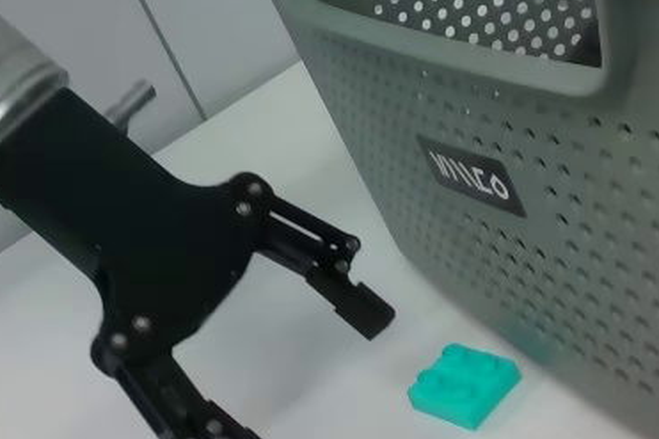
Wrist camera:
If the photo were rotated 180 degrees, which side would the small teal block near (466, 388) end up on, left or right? Left.
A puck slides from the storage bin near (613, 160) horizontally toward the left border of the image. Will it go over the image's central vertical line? Yes.
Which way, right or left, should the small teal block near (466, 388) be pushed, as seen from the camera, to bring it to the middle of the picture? Left.
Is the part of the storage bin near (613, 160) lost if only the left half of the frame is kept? Yes.
